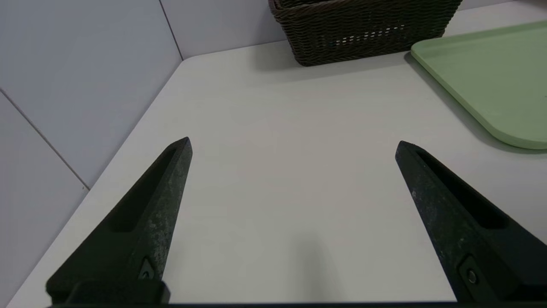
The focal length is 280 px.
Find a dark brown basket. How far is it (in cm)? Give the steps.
Location: (339, 30)
Endpoints: (285, 32), (443, 32)
Apparent span = 443 - 285 = 158 px
Physical span ≈ 24.4 cm
Distance = focal length * physical span / apparent span = 280 * 24.4 / 158 = 43.2 cm
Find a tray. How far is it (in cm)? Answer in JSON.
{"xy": [487, 64], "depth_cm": 36.2}
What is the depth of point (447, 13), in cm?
39.2
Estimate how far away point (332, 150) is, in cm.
28.9
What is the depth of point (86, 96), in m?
0.33
